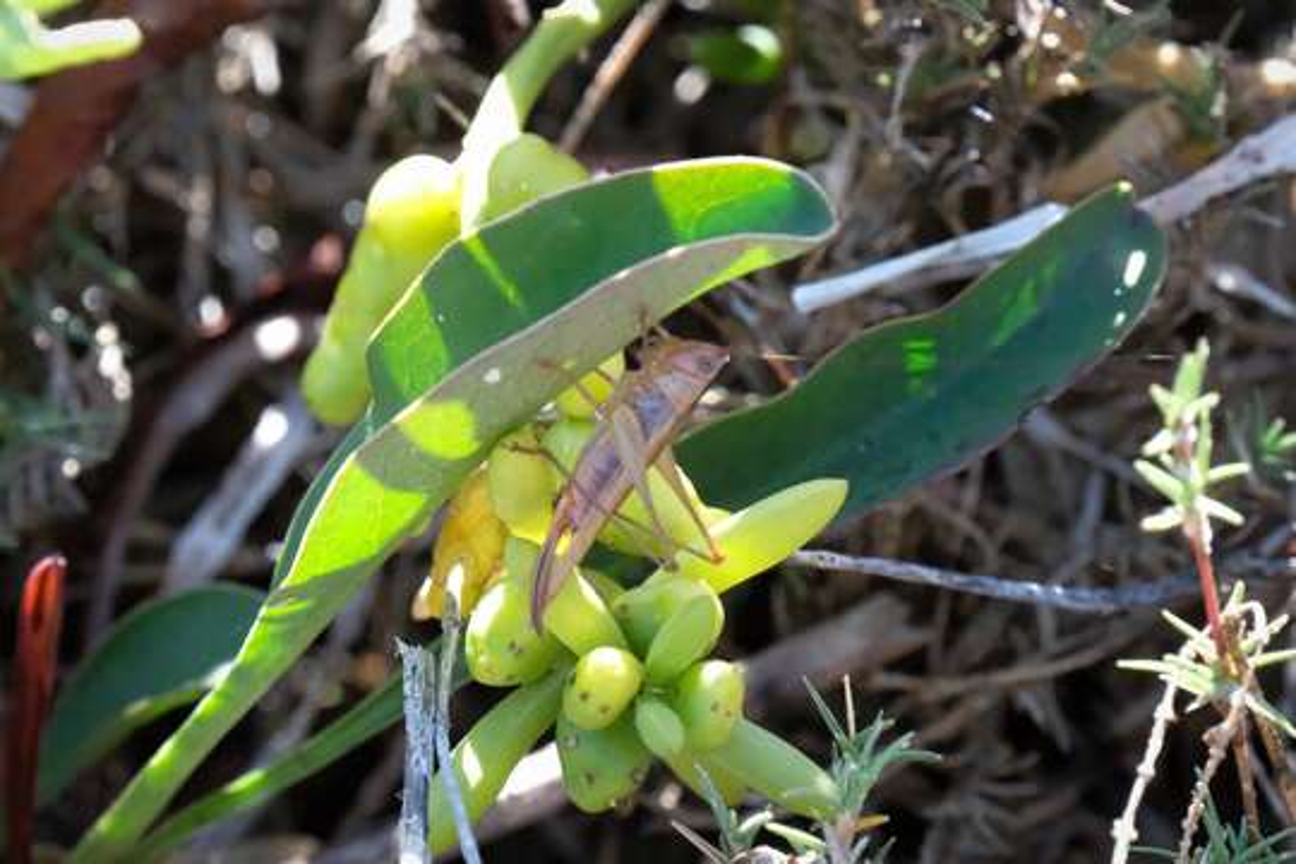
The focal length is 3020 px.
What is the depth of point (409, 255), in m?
0.29
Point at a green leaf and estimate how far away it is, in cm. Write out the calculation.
Pixel: (946, 370)
Endpoints: (706, 500), (1162, 246)
Apparent size = sqrt((1162 - 706)^2 + (500 - 246)^2) = 522 px
Physical size ≈ 5.3 cm
Distance = focal length * physical size / apparent size = 3020 * 5.3 / 522 = 30.7 cm
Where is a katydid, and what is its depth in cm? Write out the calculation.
Pixel: (627, 457)
Endpoints: (531, 615), (699, 342)
Apparent size = sqrt((699 - 531)^2 + (615 - 342)^2) = 321 px
Physical size ≈ 2.9 cm
Distance = focal length * physical size / apparent size = 3020 * 2.9 / 321 = 27.3 cm
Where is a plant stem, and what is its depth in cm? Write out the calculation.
Pixel: (1208, 589)
Endpoints: (1198, 517), (1225, 661)
Apparent size = sqrt((1225 - 1198)^2 + (661 - 517)^2) = 147 px
Physical size ≈ 1.3 cm
Distance = focal length * physical size / apparent size = 3020 * 1.3 / 147 = 26.7 cm
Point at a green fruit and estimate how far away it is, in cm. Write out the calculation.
Pixel: (380, 277)
Endpoints: (318, 416), (435, 157)
Apparent size = sqrt((435 - 318)^2 + (416 - 157)^2) = 284 px
Physical size ≈ 2.8 cm
Distance = focal length * physical size / apparent size = 3020 * 2.8 / 284 = 29.8 cm
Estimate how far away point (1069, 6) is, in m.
0.33
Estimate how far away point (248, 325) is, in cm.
39.8
